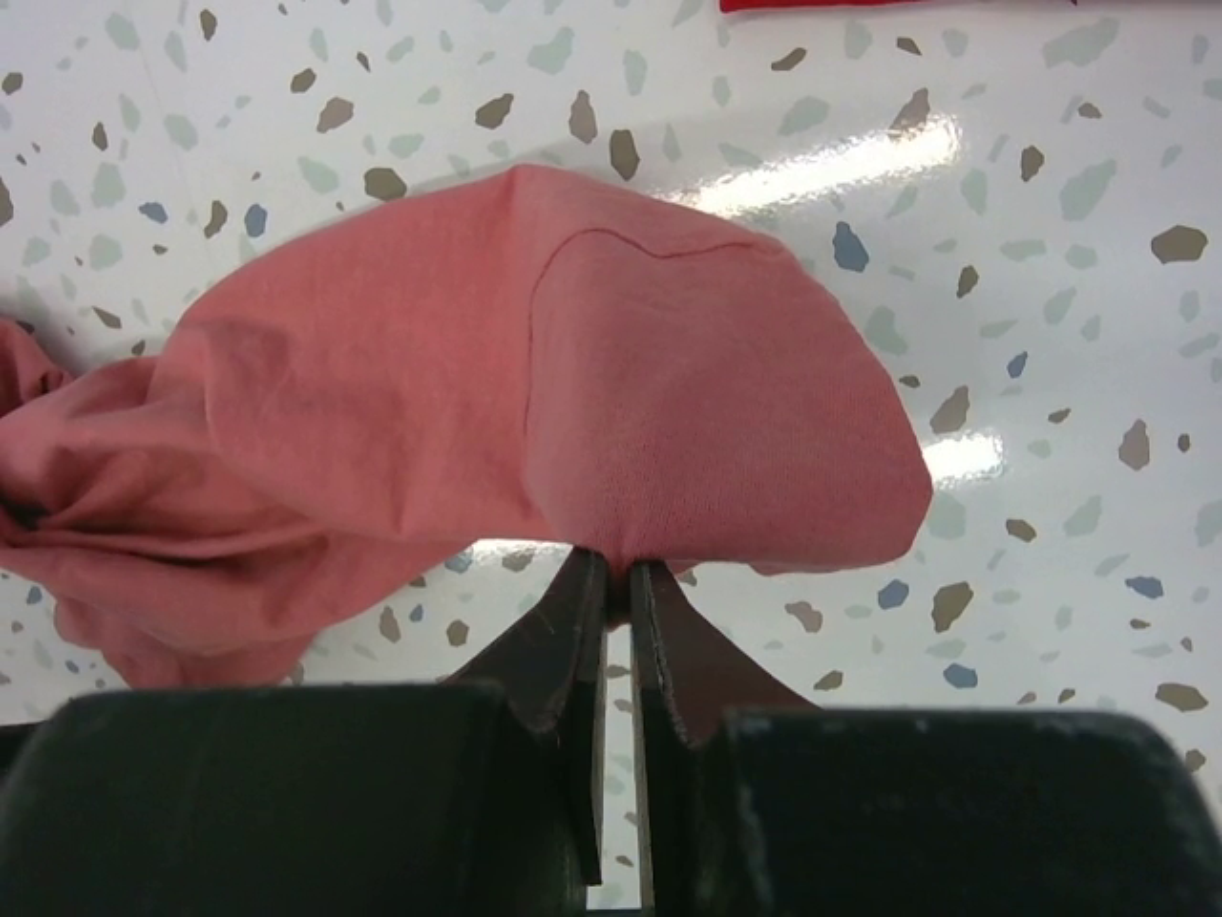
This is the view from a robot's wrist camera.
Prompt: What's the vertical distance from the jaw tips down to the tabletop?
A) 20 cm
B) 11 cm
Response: A) 20 cm

